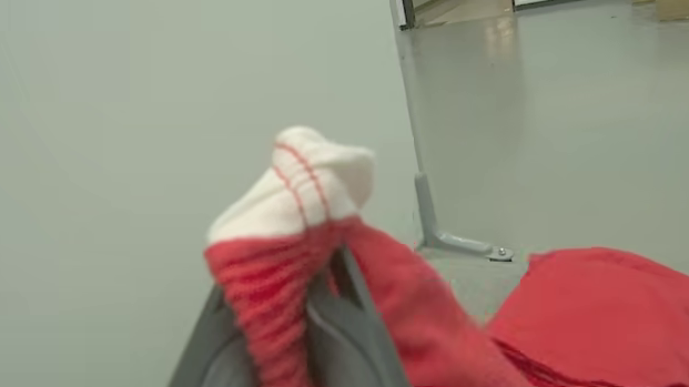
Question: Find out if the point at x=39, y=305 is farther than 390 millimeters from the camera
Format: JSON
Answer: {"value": true}

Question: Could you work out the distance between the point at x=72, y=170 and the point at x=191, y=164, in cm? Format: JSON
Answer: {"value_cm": 17.7}

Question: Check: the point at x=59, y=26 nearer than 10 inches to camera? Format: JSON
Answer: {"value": false}

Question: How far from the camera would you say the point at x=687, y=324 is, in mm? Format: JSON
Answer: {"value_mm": 438}

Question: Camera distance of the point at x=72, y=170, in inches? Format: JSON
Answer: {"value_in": 23.6}

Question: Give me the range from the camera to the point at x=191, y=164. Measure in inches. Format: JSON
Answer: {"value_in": 29.3}

